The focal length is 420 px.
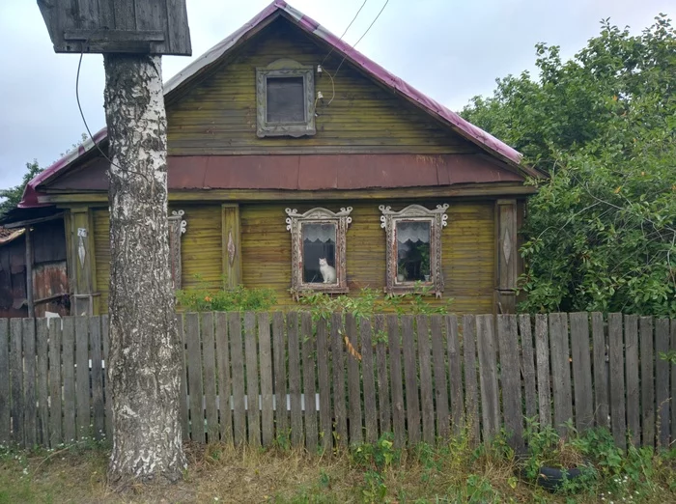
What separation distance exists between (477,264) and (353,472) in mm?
4286

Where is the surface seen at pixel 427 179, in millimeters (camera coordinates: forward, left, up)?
(6633, -1421, 1159)

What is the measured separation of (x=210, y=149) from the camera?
702cm

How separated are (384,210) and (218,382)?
3.95m

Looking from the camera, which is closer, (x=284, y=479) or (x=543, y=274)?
(x=284, y=479)

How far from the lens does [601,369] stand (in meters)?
4.00

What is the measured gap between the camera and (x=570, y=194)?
17.4ft

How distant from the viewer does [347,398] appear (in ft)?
13.9

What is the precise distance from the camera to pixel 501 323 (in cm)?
408

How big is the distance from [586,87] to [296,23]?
5439 mm

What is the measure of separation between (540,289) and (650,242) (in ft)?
4.51

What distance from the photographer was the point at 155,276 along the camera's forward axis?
3.56 meters

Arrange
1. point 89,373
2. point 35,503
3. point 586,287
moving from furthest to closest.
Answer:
point 586,287 → point 89,373 → point 35,503

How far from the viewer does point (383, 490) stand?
3.44 meters

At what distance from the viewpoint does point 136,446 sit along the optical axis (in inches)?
138

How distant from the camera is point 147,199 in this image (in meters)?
3.54

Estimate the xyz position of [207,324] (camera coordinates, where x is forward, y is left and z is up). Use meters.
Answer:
(4.20, 1.32, -0.73)

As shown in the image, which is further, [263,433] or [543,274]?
[543,274]

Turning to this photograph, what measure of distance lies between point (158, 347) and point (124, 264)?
0.76 metres

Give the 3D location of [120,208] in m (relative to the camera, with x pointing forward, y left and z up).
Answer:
(3.53, 1.84, 0.37)

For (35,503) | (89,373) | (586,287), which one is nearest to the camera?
(35,503)

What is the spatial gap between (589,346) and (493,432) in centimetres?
126

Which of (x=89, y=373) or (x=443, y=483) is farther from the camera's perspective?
(x=89, y=373)
